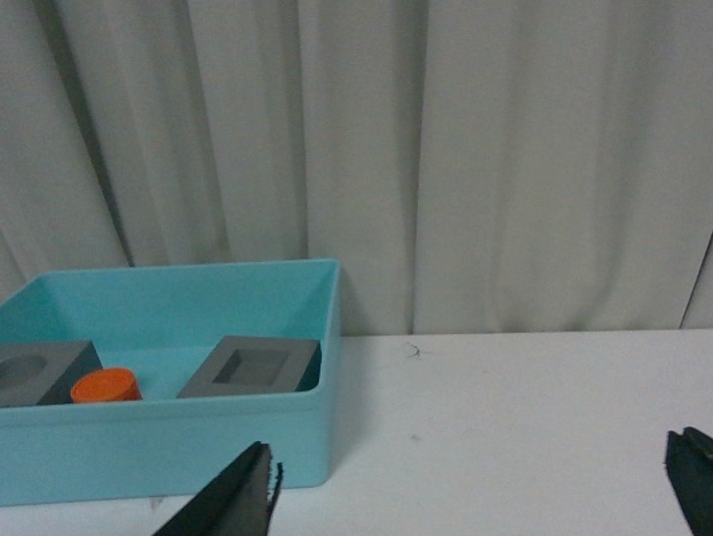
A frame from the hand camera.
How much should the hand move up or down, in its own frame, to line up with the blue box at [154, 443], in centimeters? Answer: Go 20.0 cm down.
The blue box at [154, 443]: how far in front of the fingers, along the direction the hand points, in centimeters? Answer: Around 21.8 cm to go.
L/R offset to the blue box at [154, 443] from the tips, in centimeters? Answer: 19.5 cm left.
